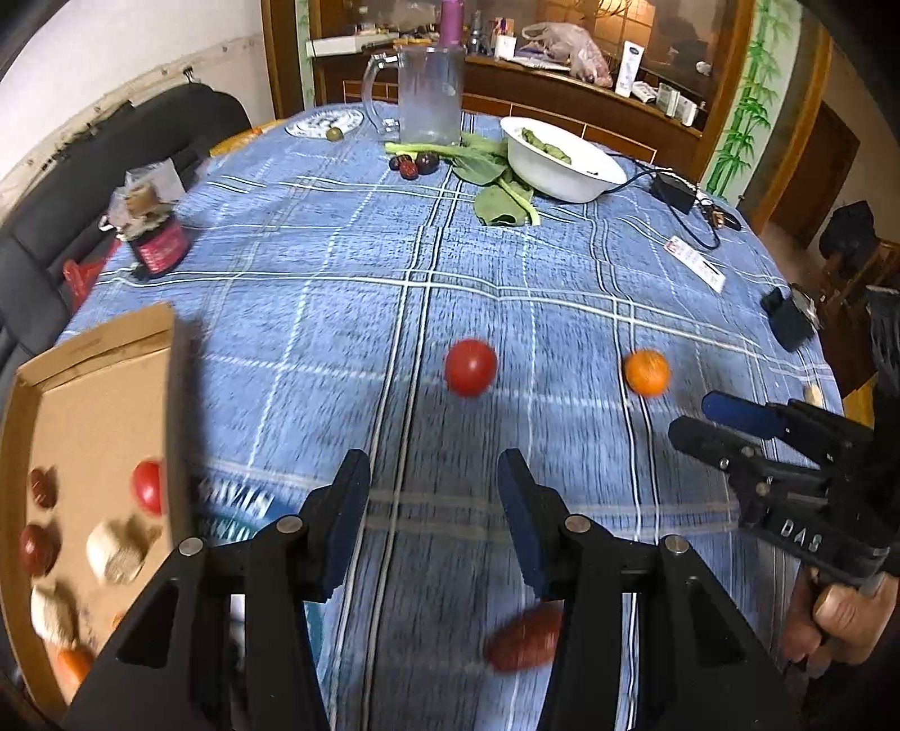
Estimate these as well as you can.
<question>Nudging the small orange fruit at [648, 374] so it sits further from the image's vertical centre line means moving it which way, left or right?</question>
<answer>Right</answer>
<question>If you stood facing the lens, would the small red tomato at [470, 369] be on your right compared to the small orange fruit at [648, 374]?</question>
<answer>Yes</answer>
